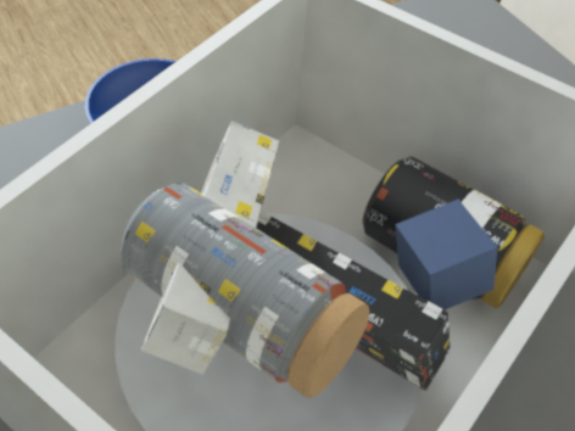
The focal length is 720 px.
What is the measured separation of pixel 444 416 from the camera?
0.545 metres

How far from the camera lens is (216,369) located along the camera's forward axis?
1.808 feet

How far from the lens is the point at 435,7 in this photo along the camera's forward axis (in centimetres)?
87.4

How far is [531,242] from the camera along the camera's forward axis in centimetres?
55.9

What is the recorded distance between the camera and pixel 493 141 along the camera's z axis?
0.591 meters

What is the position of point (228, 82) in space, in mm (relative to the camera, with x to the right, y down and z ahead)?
(-48, -107, 578)

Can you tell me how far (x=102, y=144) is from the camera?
482 mm

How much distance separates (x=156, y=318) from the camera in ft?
1.290

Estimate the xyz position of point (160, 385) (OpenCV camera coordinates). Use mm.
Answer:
(-95, 126, 531)

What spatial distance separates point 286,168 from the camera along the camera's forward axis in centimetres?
69.2

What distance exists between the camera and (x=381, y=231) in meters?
0.599
